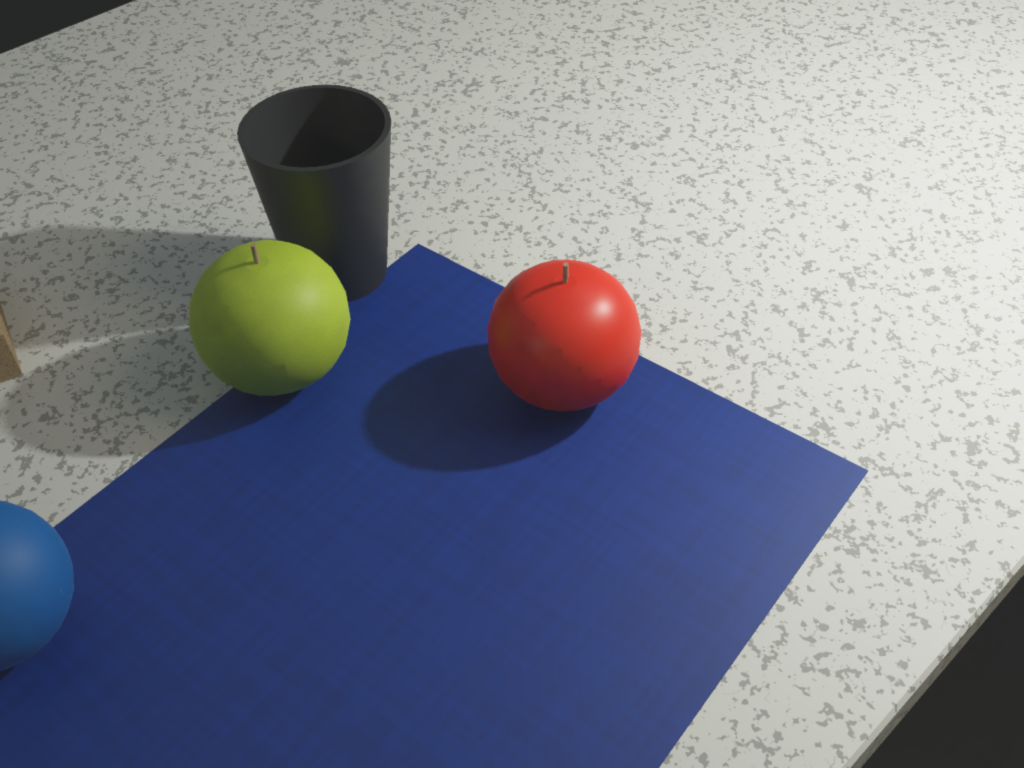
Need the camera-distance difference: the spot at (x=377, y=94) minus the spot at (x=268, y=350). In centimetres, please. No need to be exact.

~23 cm

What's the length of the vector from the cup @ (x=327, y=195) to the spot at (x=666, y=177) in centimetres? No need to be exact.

~23 cm

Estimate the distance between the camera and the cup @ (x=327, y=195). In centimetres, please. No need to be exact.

~53 cm

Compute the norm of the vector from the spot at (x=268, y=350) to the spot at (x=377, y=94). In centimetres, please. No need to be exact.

~29 cm

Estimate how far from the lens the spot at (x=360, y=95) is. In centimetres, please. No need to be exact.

~56 cm

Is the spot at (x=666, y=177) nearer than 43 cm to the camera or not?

nope

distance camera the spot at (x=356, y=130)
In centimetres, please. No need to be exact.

~57 cm

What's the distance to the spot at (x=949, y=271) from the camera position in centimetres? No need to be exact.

~60 cm

